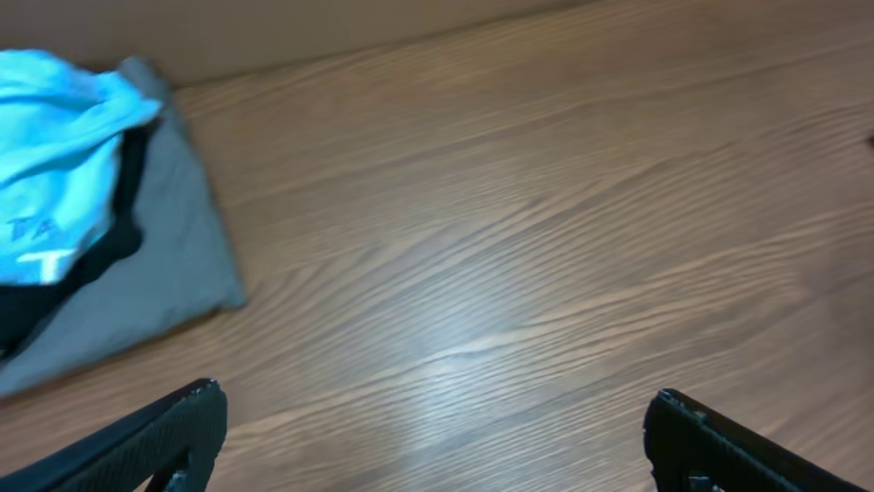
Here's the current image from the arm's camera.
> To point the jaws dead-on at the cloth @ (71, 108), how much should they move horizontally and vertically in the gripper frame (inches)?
Left: 11.3 inches / up: 0.7 inches
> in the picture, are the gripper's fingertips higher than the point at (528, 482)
Yep
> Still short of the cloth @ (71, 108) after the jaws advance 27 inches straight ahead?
Nope
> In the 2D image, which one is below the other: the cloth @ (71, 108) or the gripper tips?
The gripper tips
